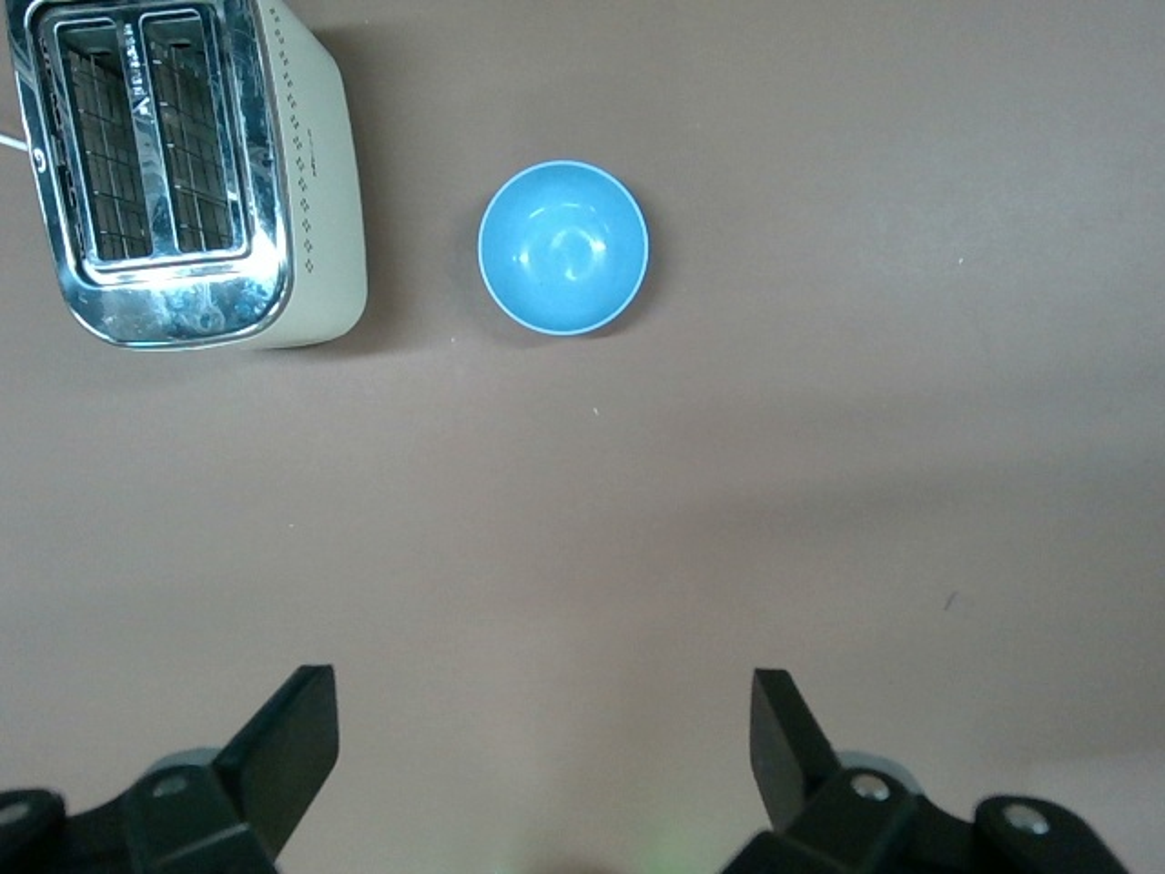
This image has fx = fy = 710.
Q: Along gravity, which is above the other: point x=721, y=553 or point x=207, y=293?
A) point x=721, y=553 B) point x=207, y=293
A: B
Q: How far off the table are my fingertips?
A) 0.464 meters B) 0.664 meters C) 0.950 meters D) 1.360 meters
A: A
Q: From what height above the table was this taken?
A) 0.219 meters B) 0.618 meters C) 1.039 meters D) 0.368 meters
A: B
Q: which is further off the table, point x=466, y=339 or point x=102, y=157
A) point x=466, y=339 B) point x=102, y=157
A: B
